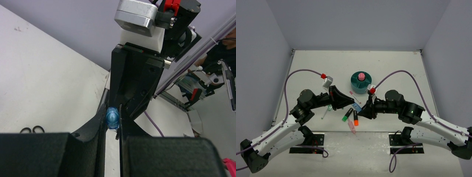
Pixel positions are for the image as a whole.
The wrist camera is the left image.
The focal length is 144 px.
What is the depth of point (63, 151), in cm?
3.7
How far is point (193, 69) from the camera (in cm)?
76.6
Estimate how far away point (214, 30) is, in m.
0.640
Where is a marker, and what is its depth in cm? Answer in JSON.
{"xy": [112, 118], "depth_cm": 12.9}
